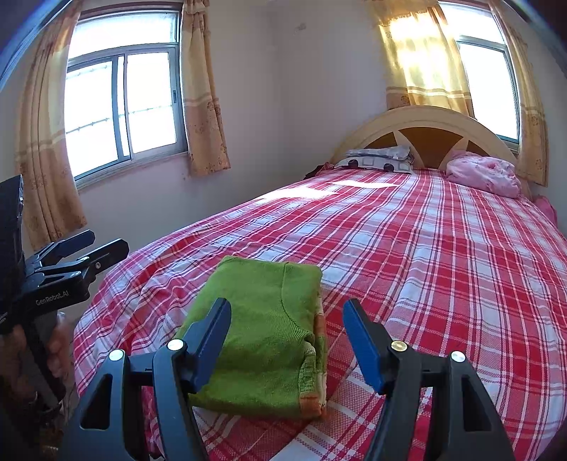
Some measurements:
> What depth does the camera see the surface at (224, 142) at? Round it. Reply in plain English.
About 1.5m.
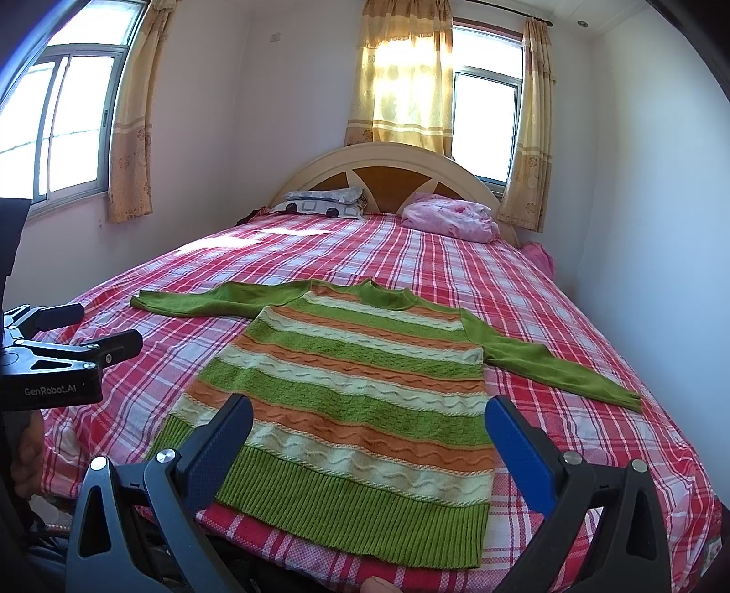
> What depth does the camera see the surface at (586, 230) at? Round it. Reply in plain English.
About 1.7m.
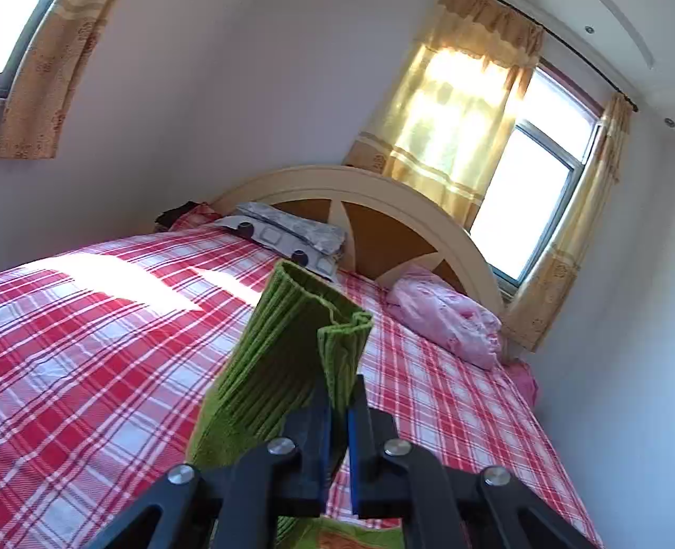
> What depth does the camera see the surface at (447, 180) at? Round it. Reply in plain English.
About 1.6m.
